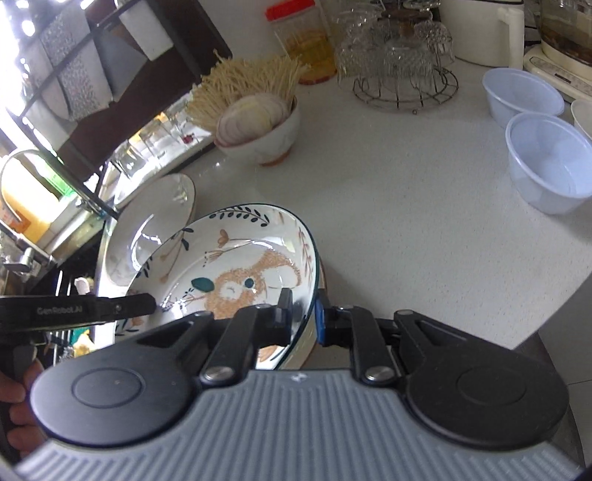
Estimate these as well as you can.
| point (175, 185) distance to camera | 0.38 metres |
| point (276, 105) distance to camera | 0.28 metres |
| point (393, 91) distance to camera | 0.34 metres |
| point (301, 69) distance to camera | 0.33 metres |
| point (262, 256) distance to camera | 0.20 metres |
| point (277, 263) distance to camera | 0.19 metres |
